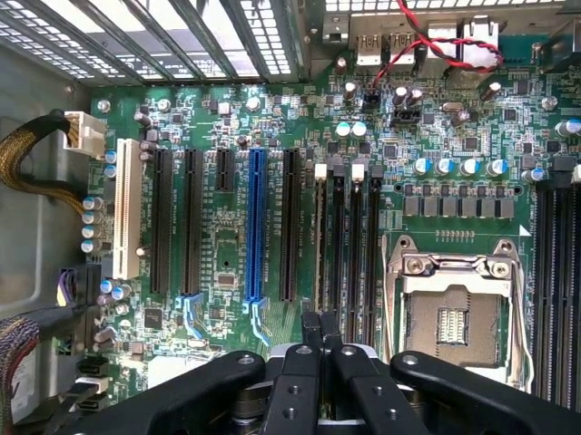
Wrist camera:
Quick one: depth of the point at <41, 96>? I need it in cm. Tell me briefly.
The camera is 20.4 centimetres from the point at <41, 96>.
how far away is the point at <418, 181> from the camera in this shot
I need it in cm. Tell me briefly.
Maybe 20.8 centimetres.
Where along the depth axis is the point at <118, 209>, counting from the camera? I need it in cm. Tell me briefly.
21.5 centimetres from the camera.
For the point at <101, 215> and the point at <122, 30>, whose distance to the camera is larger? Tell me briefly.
The point at <101, 215>.
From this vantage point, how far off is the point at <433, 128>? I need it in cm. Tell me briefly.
Looks like 20.7 centimetres.
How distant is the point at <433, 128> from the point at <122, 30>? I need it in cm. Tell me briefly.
Around 17.1 centimetres.
